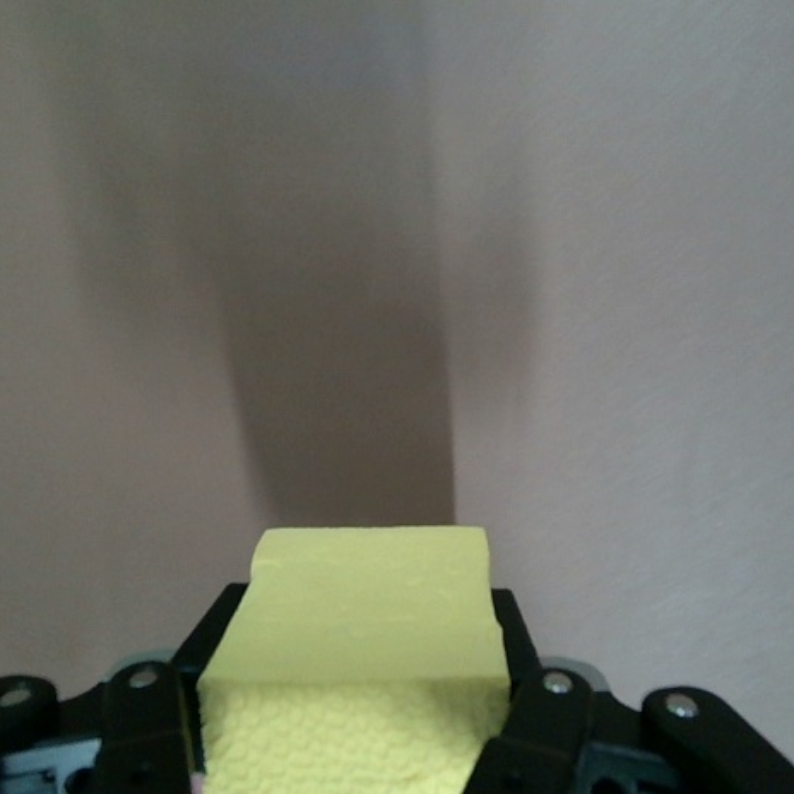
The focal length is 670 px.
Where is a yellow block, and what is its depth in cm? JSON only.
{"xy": [358, 673], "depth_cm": 12.1}
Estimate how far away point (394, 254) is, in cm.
20.4
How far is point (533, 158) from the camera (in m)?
0.192
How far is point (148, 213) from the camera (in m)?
0.213
